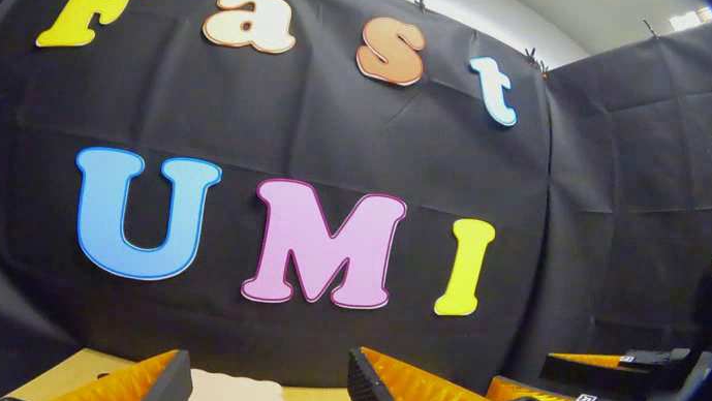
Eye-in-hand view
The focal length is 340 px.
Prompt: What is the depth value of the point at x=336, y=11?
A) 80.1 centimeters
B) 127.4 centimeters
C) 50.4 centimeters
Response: A

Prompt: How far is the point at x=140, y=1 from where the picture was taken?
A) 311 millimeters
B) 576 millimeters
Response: B

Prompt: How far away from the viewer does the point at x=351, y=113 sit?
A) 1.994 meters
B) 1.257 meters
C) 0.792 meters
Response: C

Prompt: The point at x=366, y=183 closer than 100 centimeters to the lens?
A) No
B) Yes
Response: B

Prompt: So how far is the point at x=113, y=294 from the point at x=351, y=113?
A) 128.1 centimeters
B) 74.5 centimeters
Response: B

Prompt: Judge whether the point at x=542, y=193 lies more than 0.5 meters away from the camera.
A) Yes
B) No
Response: A

